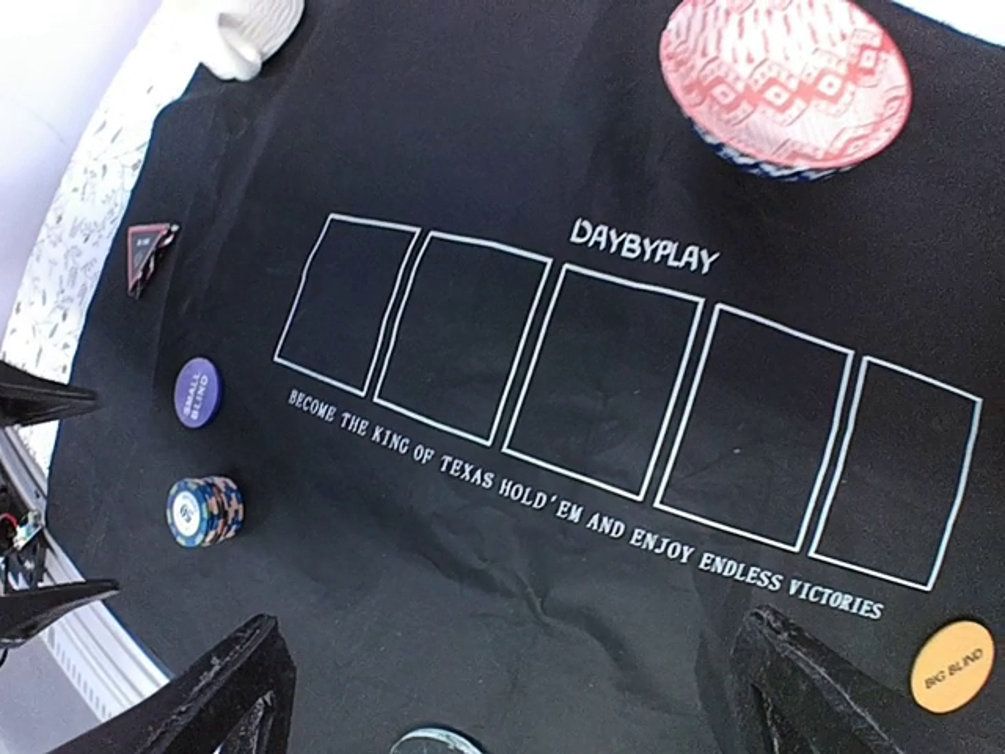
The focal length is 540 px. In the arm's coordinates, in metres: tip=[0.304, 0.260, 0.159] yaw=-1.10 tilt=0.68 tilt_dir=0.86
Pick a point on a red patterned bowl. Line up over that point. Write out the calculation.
Red patterned bowl: at (793, 85)
Where the gripper would land: (607, 543)
Gap right in the image: about 0.121 m
Gap up in the image: about 0.221 m
Image right, in the arm's axes = (cos(yaw), sin(yaw)) = (cos(-1.10), sin(-1.10)) = (0.454, -0.891)
Image up, in the arm's axes = (-sin(yaw), cos(yaw)) = (0.891, 0.454)
Move = gap right * image right + gap up * image up = 0.121 * (0.454, -0.891) + 0.221 * (0.891, 0.454) = (0.252, -0.007) m
New position = tip + move = (0.304, 0.260) + (0.252, -0.007) = (0.556, 0.253) m
Length of the move = sqrt(0.252^2 + (-0.007)^2) = 0.252 m
Lined up before the move (within 0.02 m)? 0.252 >= 0.02, so no
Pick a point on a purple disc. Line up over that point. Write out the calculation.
Purple disc: at (197, 385)
Where the gripper would land: (607, 543)
Gap right in the image: about -0.262 m
Gap up in the image: about 0.091 m
Image right, in the arm's axes = (cos(yaw), sin(yaw)) = (cos(-1.10), sin(-1.10)) = (0.454, -0.891)
Image up, in the arm's axes = (-sin(yaw), cos(yaw)) = (0.891, 0.454)
Move = gap right * image right + gap up * image up = -0.262 * (0.454, -0.891) + 0.091 * (0.891, 0.454) = (-0.038, 0.275) m
New position = tip + move = (0.304, 0.260) + (-0.038, 0.275) = (0.266, 0.535) m
Length of the move = sqrt((-0.038)^2 + 0.275^2) = 0.278 m
Lined up before the move (within 0.02 m)? 0.278 >= 0.02, so no
